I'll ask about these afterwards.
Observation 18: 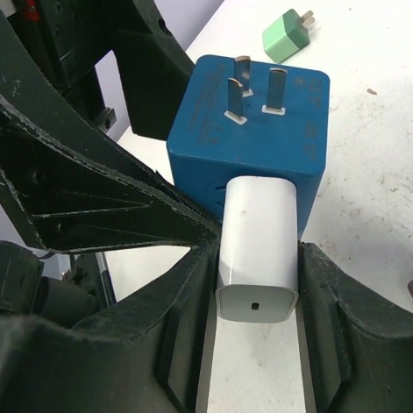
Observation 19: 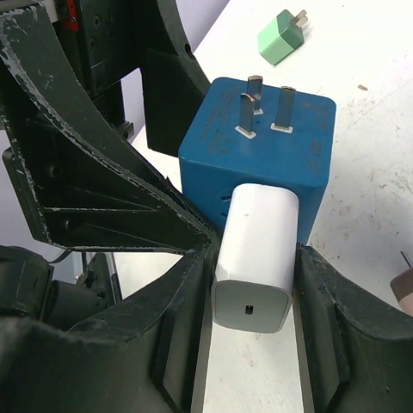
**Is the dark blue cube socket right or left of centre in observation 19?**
right

